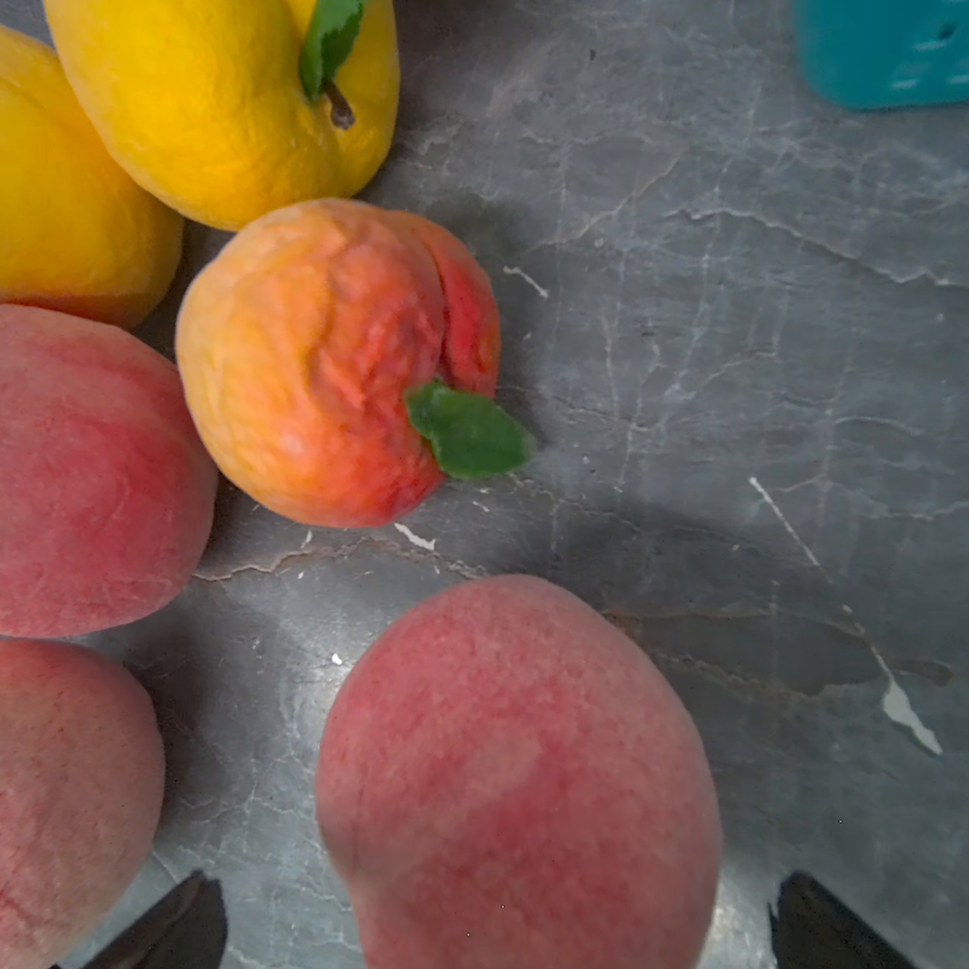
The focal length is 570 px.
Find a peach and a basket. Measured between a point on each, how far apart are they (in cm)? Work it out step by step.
Peach: at (520, 824), depth ≈ 8.1 cm
Basket: at (885, 51), depth ≈ 11.2 cm
Difference in the image plane ≈ 14.5 cm
Depth difference = 11.2 - 8.1 = 3.1 cm
Distance = √(difference in the image plane² + depth difference²) = √(14.5² + 3.1²) = 14.8 cm
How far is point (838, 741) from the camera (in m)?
0.130
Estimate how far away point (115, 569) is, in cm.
13.3
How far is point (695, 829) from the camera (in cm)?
8.8
